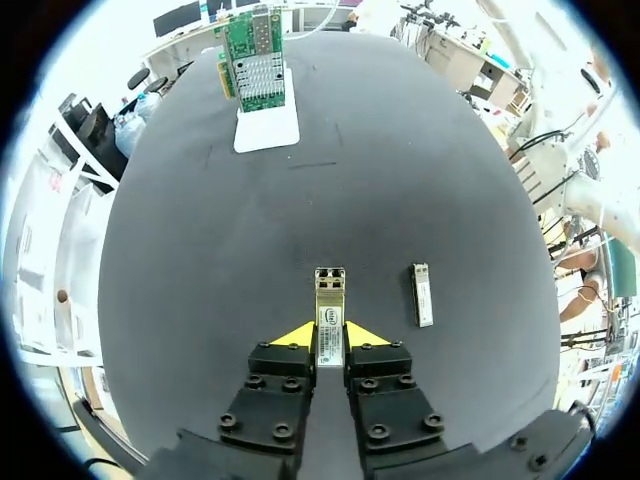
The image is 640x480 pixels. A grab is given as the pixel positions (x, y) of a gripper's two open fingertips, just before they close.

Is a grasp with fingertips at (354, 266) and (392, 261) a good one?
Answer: No

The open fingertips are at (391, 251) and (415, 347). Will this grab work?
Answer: No

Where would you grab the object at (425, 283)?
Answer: [[402, 297], [436, 293]]

